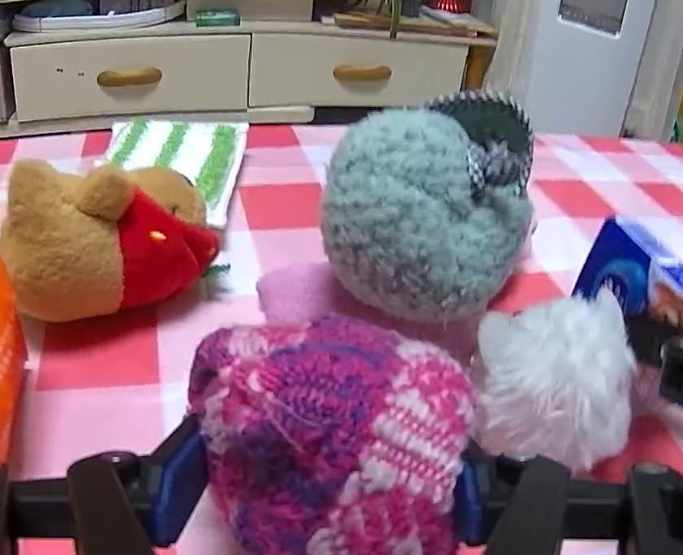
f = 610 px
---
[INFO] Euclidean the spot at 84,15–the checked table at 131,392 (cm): 117.6
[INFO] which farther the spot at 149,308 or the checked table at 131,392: spot at 149,308
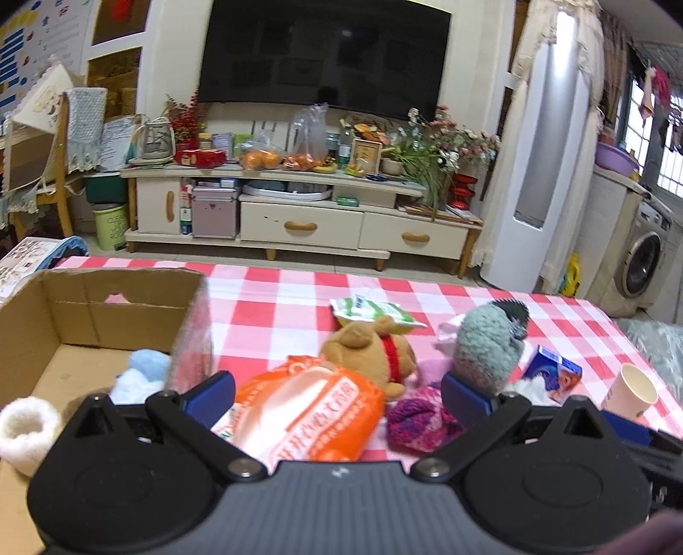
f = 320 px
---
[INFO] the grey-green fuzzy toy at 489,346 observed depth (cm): 23.6
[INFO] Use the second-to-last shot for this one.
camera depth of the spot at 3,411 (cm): 16.2
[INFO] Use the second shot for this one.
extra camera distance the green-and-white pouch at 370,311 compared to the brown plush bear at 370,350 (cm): 4.8
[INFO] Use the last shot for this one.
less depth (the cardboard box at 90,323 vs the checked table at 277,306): cardboard box
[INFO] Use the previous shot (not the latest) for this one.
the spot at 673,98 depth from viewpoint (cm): 131.3
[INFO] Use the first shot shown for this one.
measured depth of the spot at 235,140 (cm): 36.4
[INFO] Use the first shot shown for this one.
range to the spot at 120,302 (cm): 23.1
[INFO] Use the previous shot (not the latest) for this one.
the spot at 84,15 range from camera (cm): 111.7
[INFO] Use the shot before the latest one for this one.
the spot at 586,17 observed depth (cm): 122.7
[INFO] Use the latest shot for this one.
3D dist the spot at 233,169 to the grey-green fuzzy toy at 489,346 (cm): 119.4
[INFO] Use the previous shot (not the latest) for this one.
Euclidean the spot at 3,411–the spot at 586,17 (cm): 141.2
